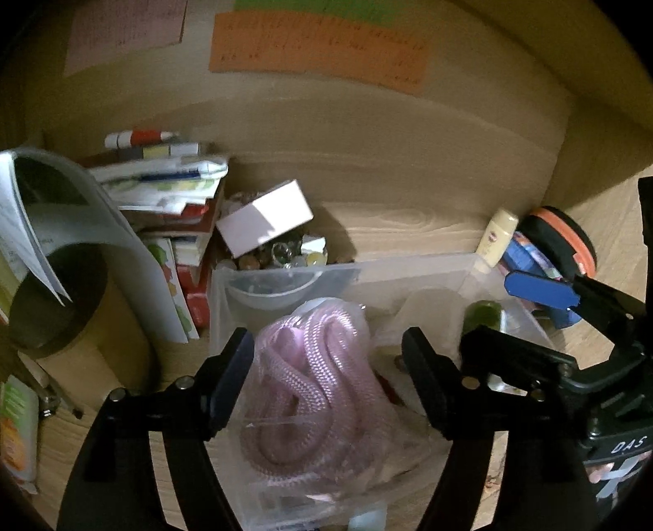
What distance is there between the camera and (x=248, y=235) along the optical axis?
192 millimetres

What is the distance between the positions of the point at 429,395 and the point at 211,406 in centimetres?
7.6

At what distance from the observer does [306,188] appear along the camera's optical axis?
0.847ft

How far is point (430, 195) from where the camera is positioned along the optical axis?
0.294 m

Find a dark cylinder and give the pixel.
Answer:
(78,320)

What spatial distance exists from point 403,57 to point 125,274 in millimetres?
304

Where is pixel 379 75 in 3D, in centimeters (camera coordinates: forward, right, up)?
(19.2, 5.1, 18.3)

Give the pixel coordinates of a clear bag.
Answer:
(312,371)

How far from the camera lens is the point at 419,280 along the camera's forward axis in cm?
23.1

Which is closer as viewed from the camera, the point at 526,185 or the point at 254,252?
the point at 254,252

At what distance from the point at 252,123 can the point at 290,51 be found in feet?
0.256

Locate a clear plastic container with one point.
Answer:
[287,271]

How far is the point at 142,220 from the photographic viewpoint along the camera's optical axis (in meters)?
0.119

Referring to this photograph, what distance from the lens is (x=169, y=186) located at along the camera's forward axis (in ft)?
0.426

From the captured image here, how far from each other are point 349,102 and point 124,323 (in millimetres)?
259

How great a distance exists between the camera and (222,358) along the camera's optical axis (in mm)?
89

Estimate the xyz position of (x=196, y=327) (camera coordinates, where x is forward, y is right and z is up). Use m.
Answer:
(0.201, -0.115, -0.055)

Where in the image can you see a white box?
[266, 217]

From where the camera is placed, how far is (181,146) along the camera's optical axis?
6.23 inches

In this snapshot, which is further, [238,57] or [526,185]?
[526,185]

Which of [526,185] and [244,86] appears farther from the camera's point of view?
[526,185]
